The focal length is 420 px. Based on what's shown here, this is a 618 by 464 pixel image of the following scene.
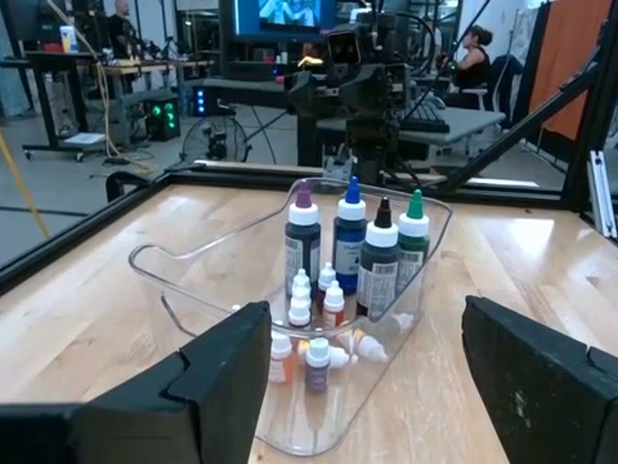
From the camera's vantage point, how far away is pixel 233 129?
289.2cm

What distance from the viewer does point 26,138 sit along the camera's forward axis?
3782 mm

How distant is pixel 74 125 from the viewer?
3684mm

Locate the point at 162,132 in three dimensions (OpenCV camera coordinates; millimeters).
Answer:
(-1300, -890, 3772)

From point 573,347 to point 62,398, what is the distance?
340 millimetres

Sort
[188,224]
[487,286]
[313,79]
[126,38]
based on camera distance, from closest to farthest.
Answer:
[487,286] < [313,79] < [188,224] < [126,38]

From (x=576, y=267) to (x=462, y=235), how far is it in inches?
5.76

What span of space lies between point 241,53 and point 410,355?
128.9cm

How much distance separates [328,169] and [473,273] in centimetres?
36.7

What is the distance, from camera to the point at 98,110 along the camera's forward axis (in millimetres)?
3713

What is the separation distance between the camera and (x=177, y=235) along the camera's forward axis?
1.868 ft

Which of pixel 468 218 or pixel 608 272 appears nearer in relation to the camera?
pixel 608 272

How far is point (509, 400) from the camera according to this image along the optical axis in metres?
0.081

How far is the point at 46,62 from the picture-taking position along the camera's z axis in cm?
319.6

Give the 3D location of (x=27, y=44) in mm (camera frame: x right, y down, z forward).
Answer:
(-2152, -1435, 3261)

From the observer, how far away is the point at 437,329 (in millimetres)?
383

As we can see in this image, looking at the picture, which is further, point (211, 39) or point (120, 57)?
point (211, 39)
